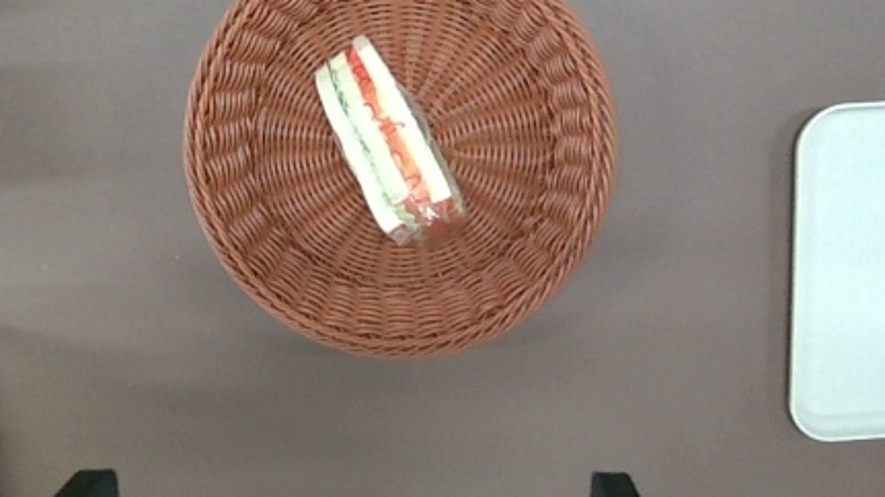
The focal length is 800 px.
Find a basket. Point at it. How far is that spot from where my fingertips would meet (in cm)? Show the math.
Where the fingertips would meet: pixel (361, 483), depth ~ 16.3 cm
Basket: pixel (241, 200), depth ~ 57.4 cm
Forward = object depth - fingertip depth = 57.4 - 16.3 = 41.1 cm
Right of the fingertips ~ -11.7 cm
Down from the fingertips ~ -7.3 cm
Distance = sqrt(forward**2 + right**2 + down**2) = sqrt(41.1**2 + (-11.7)**2 + (-7.3)**2) = 43.4 cm
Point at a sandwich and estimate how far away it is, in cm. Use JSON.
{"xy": [389, 144], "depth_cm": 49.3}
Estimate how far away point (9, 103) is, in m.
0.59
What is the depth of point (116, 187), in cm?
60.2
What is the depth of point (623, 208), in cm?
60.2
